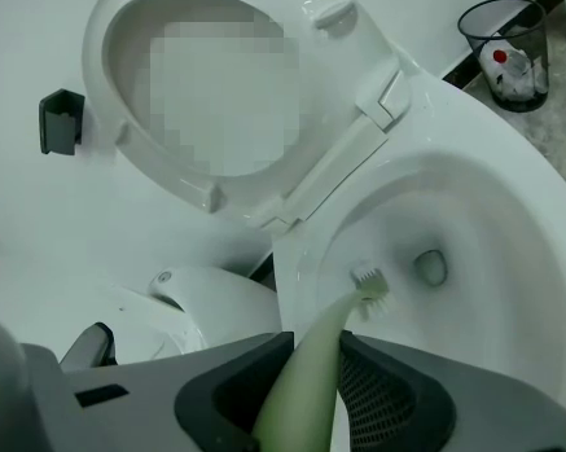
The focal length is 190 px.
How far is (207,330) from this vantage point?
551 mm

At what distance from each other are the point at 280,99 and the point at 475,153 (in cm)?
24.4

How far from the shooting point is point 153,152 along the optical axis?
275 mm

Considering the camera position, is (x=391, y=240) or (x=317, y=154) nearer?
(x=317, y=154)

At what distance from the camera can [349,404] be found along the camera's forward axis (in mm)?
82

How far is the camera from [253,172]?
26.2 cm

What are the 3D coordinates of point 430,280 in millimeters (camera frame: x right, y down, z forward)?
(294, 108, 315)

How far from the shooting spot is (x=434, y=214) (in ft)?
0.870

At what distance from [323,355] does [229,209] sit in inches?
11.00

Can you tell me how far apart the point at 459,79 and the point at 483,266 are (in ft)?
2.247

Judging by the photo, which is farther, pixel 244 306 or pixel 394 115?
pixel 244 306

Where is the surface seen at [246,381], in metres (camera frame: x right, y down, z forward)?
(-0.017, 0.062, 0.067)

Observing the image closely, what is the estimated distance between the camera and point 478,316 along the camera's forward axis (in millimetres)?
191

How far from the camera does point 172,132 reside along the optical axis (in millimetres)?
272

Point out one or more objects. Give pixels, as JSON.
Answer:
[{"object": "toilet bowl", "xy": [523, 295]}]

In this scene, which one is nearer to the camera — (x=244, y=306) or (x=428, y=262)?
(x=428, y=262)

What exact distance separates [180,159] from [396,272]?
0.410 metres

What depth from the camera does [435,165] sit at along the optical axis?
0.550ft
